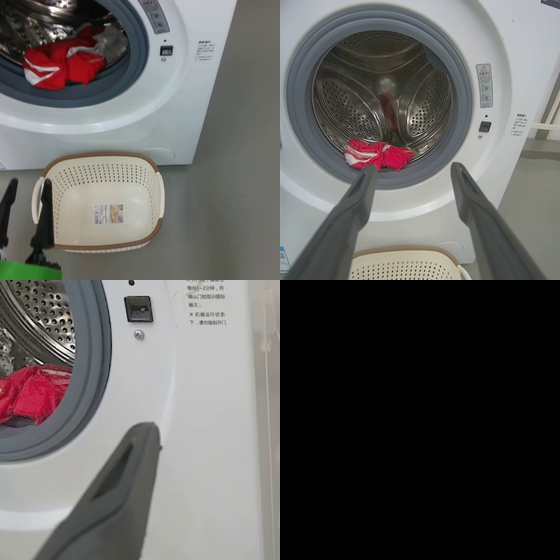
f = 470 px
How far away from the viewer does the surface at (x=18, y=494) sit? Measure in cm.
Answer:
55 centimetres
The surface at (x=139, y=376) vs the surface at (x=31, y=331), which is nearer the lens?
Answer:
the surface at (x=139, y=376)
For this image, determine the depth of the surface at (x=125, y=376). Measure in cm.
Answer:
42 centimetres
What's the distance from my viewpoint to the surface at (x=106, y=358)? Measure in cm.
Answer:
42 centimetres
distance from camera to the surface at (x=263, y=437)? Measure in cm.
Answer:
40 centimetres
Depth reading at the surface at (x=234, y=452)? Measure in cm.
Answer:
40 centimetres
